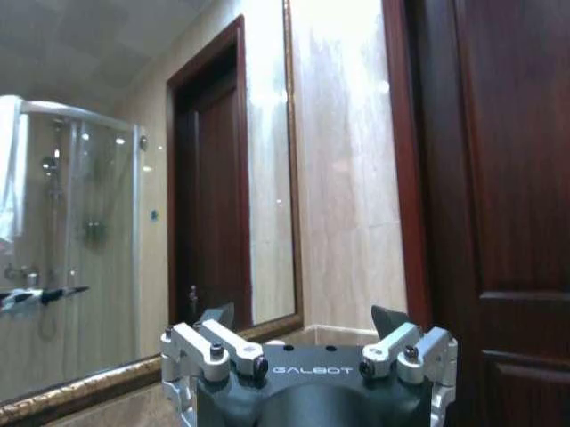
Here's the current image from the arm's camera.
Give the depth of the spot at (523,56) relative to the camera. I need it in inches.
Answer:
34.2 inches
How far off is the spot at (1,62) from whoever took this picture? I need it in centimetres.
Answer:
111.3 centimetres
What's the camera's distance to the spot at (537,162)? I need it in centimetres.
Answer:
83.6 centimetres
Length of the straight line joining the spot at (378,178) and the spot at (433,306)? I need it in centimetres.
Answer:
36.1 centimetres
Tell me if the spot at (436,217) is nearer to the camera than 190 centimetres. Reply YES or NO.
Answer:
YES
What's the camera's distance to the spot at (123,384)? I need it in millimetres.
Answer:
577 millimetres
